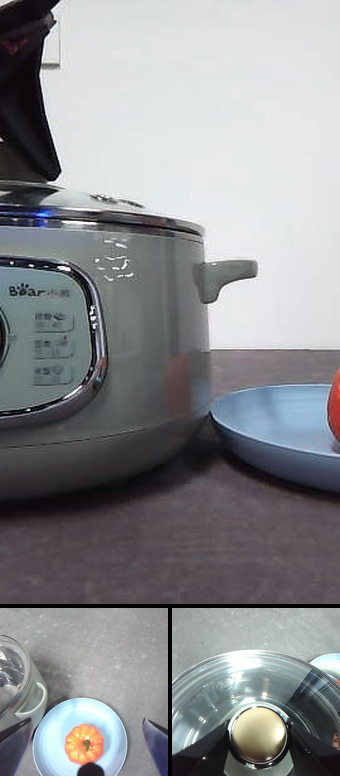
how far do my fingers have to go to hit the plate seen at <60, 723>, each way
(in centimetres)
The plate seen at <60, 723> is 6.5 cm to the left, 13.7 cm down and 21.3 cm forward.

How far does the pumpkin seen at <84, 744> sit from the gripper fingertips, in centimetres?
It measures 18.2 cm.

